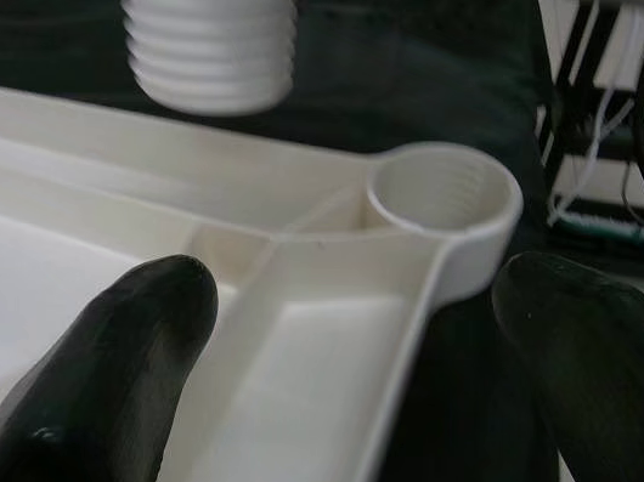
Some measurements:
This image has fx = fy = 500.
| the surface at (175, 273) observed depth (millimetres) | 90 |
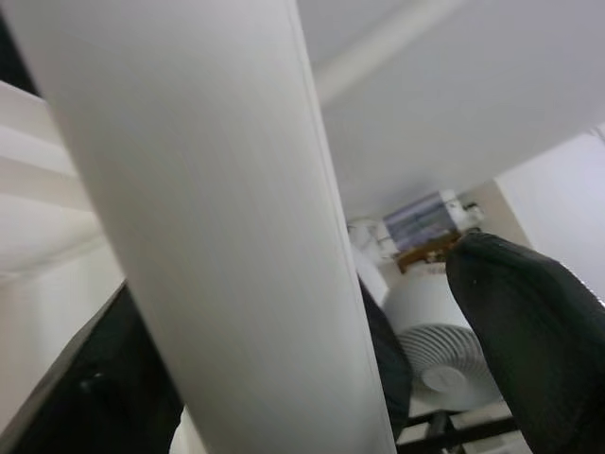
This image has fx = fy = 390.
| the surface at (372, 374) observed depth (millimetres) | 71 |
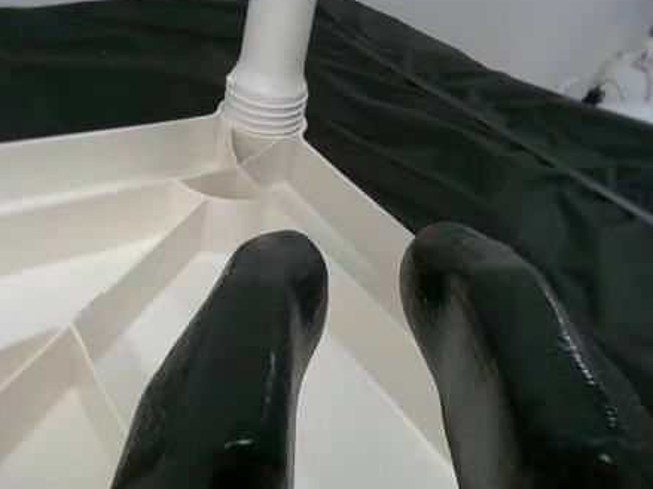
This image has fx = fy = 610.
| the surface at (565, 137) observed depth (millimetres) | 529 |
